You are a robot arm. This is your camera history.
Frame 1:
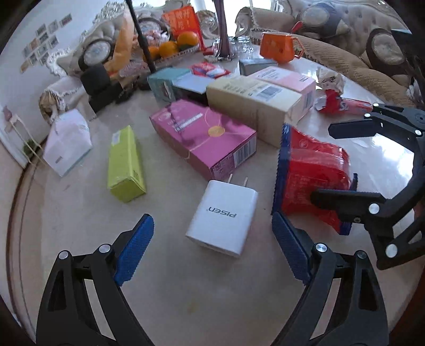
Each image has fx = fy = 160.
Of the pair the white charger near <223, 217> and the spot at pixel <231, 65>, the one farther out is the spot at pixel <231, 65>.
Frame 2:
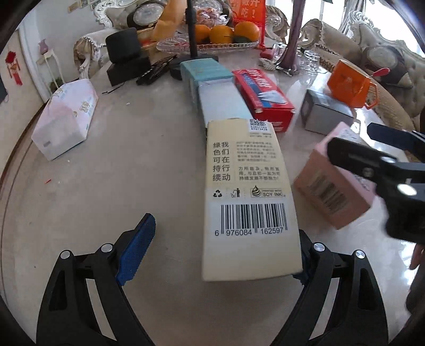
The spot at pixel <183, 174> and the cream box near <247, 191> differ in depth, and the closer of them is the cream box near <247, 191>.
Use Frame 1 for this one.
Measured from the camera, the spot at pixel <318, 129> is 166 millimetres away.
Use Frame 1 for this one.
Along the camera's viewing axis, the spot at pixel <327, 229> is 102 millimetres out.
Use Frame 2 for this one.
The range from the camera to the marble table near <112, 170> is 150 millimetres.
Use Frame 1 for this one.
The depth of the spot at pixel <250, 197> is 103 millimetres.
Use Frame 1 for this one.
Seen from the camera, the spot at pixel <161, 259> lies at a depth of 112 millimetres.
